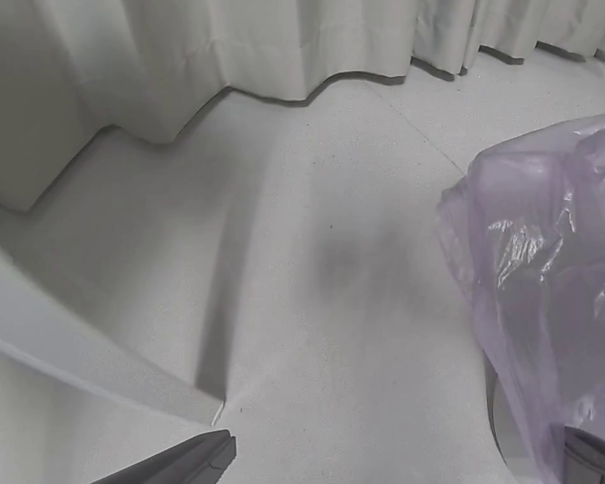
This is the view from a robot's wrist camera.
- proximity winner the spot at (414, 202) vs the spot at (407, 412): the spot at (407, 412)
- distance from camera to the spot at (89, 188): 44.9 cm
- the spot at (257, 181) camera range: 41.8 cm
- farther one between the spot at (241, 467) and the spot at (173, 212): the spot at (173, 212)
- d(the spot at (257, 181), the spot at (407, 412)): 31.1 cm
